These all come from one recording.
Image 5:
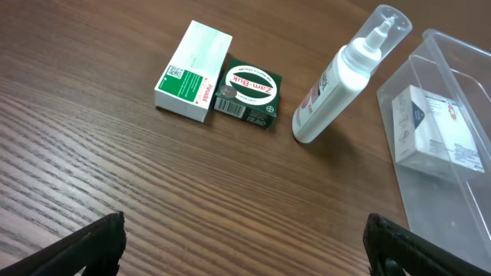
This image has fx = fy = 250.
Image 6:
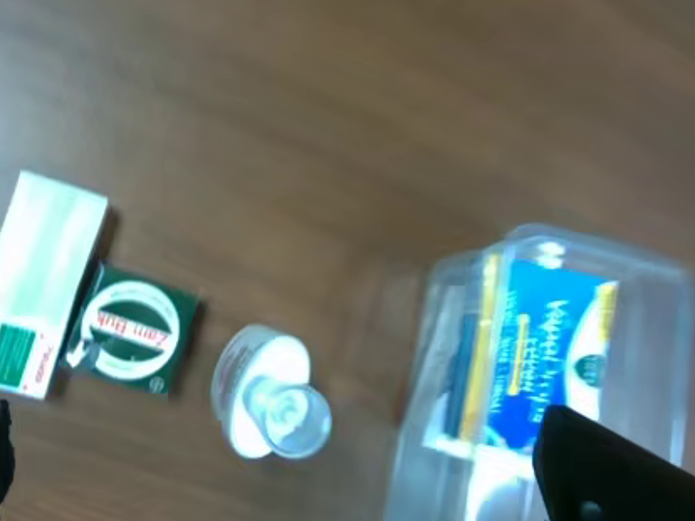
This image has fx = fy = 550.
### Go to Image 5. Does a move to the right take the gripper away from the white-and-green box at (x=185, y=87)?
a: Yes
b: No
a

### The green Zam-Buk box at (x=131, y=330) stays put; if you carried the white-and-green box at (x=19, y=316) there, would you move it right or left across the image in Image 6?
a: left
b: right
b

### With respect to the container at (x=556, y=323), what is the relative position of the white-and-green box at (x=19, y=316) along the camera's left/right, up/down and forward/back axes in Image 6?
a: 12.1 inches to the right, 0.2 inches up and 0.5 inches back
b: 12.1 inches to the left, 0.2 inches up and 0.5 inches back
b

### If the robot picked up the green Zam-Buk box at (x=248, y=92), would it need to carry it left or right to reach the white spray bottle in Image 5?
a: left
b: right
b

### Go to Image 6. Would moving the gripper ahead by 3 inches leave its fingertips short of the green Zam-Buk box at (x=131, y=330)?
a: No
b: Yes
b

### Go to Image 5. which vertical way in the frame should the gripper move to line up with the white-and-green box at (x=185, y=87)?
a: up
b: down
a

